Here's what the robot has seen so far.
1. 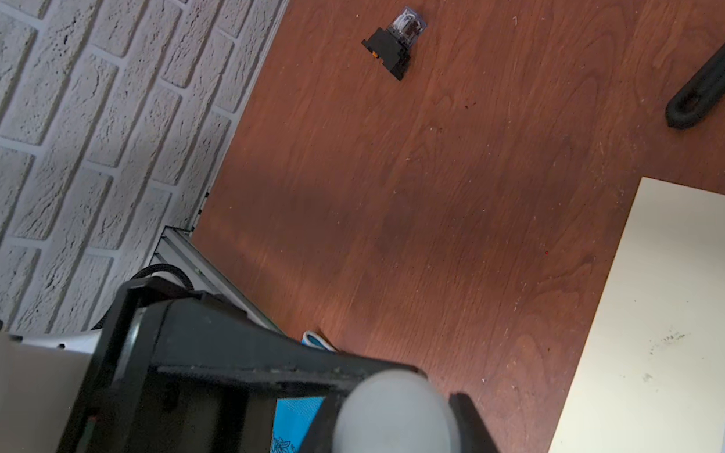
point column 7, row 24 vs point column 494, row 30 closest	Point column 494, row 30
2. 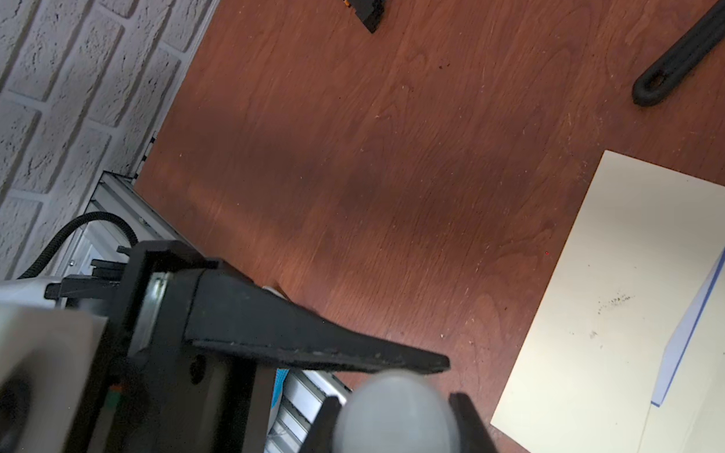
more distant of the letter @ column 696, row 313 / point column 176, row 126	Point column 176, row 126
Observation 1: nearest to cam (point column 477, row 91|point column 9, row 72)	Point column 477, row 91
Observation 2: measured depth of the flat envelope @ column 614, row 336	273 mm
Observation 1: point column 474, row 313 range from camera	341 mm
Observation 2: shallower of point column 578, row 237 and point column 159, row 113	Point column 578, row 237
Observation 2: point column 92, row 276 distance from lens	153 mm
